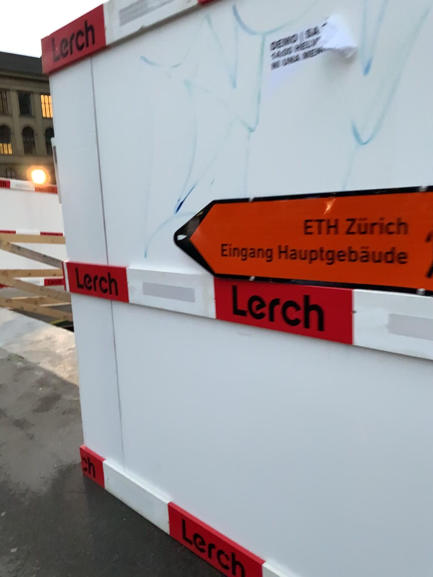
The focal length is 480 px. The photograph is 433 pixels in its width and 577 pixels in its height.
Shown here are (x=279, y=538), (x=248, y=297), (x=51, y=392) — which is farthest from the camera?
(x=51, y=392)

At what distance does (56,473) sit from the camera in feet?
8.16

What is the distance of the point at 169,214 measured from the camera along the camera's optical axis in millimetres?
1723

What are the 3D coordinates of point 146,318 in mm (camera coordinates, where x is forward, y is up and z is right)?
(1912, -143, -276)

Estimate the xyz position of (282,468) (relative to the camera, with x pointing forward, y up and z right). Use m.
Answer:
(1.54, -0.60, 0.21)

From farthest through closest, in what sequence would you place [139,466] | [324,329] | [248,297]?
[139,466] → [248,297] → [324,329]

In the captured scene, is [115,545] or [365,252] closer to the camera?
[365,252]

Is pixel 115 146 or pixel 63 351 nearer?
pixel 115 146

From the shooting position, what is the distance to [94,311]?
2199 mm

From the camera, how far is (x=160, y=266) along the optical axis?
5.91 ft

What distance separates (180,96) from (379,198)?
0.80 m

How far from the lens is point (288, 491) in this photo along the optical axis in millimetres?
1538

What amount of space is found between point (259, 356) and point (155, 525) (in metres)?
1.07

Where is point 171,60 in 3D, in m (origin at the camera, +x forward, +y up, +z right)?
(1.60, 0.74, -0.15)

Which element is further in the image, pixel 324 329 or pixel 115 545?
pixel 115 545

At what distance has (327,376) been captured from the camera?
1.32 meters

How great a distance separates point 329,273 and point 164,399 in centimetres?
96

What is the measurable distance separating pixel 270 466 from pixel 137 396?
0.72 metres

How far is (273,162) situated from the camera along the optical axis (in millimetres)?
1352

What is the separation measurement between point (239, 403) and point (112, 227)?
2.91 ft

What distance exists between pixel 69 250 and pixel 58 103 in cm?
65

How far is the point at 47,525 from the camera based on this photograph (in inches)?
82.0

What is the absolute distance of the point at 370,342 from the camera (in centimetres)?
121
